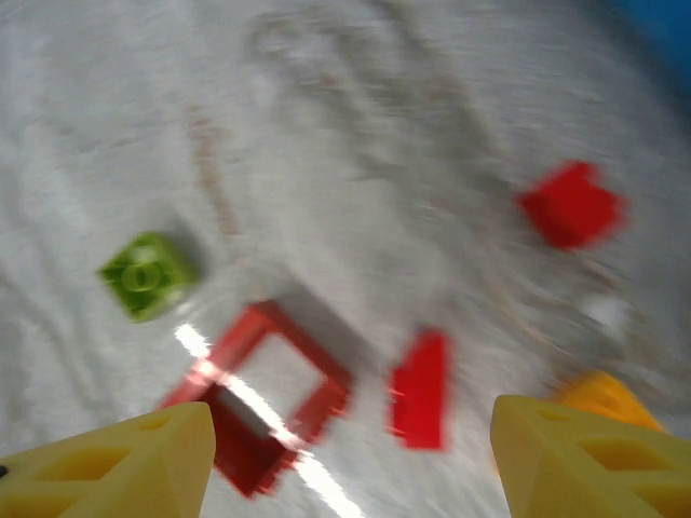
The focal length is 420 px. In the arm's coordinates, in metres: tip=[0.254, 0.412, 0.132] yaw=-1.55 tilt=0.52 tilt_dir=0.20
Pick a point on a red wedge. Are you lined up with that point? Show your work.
Red wedge: pixel (421, 390)
Going straight down, the gripper lands at: (374, 348)
Gap right in the image ~ 0.021 m
Gap up in the image ~ -0.012 m
Image right, in the arm's axes = (cos(yaw), sin(yaw)) = (cos(-1.55), sin(-1.55)) = (0.021, -1.000)
Image up, in the arm's axes = (-sin(yaw), cos(yaw)) = (1.000, 0.021)
Move = gap right * image right + gap up * image up = 0.021 * (0.021, -1.000) + (-0.012) * (1.000, 0.021) = (-0.012, -0.021) m
New position = tip + move = (0.254, 0.412) + (-0.012, -0.021) = (0.242, 0.391) m
Length of the move = sqrt((-0.012)**2 + (-0.021)**2) = 0.024 m
Lined up (within 0.02 m)? 0.024 >= 0.02, so no
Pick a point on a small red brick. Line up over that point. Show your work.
Small red brick: pixel (570, 202)
Going straight down, the gripper lands at: (374, 348)
Gap right in the image ~ 0.082 m
Gap up in the image ~ 0.062 m
Image right, in the arm's axes = (cos(yaw), sin(yaw)) = (cos(-1.55), sin(-1.55)) = (0.021, -1.000)
Image up, in the arm's axes = (-sin(yaw), cos(yaw)) = (1.000, 0.021)
Move = gap right * image right + gap up * image up = 0.082 * (0.021, -1.000) + 0.062 * (1.000, 0.021) = (0.064, -0.081) m
New position = tip + move = (0.254, 0.412) + (0.064, -0.081) = (0.318, 0.331) m
Length of the move = sqrt(0.064**2 + (-0.081)**2) = 0.103 m
Lined up before the move (within 0.02 m)? 0.103 >= 0.02, so no
